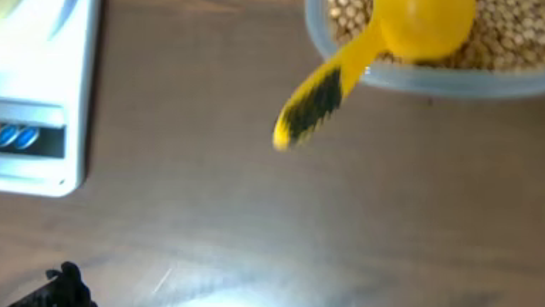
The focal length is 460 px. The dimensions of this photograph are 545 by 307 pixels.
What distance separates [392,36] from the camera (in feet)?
0.78

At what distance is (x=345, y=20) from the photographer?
25.4cm

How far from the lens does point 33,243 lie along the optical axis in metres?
0.34

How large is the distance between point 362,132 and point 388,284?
10.4cm

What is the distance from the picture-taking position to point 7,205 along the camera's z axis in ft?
1.14

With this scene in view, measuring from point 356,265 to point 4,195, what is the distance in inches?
10.06

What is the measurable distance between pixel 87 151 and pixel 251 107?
12.2 cm

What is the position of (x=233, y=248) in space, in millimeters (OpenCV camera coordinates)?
(-26, 65, 323)

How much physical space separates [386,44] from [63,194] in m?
0.24

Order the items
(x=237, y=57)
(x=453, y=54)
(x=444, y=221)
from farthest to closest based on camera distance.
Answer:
(x=237, y=57), (x=444, y=221), (x=453, y=54)

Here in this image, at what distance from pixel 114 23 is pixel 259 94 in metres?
0.12

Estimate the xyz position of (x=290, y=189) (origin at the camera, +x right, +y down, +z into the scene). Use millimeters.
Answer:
(13, 24, 318)

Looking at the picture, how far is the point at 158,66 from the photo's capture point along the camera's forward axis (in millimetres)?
332

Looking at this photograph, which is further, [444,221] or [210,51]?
[210,51]

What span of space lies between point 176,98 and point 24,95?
0.10 metres

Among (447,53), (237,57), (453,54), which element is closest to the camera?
(447,53)

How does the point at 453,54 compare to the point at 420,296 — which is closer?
the point at 453,54

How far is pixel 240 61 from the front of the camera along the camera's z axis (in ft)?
1.06

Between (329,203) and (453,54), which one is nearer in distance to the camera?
(453,54)

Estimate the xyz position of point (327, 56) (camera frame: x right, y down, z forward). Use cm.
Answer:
(3.0, -5.3, 24.6)

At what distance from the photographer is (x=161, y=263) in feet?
1.08

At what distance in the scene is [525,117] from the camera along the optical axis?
0.970 ft

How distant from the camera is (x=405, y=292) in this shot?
1.007 feet
